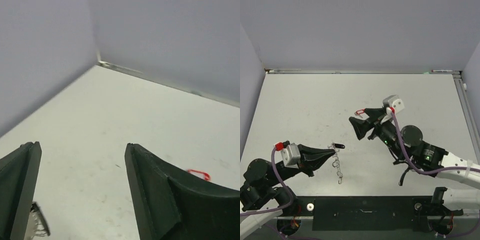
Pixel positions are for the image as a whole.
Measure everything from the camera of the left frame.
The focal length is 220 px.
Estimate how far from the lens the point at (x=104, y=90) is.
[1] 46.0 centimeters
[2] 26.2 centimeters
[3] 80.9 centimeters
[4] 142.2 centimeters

3

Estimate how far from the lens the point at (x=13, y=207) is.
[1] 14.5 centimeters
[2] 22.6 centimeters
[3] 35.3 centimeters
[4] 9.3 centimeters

4

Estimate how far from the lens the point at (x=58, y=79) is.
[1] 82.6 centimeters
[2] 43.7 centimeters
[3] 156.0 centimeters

1

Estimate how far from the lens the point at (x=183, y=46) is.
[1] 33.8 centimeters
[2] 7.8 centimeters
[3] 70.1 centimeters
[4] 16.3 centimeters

3

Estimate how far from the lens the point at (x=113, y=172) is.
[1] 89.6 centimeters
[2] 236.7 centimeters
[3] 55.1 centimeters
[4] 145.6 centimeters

3

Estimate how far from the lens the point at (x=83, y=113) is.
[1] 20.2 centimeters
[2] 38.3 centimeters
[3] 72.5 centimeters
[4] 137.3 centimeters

3

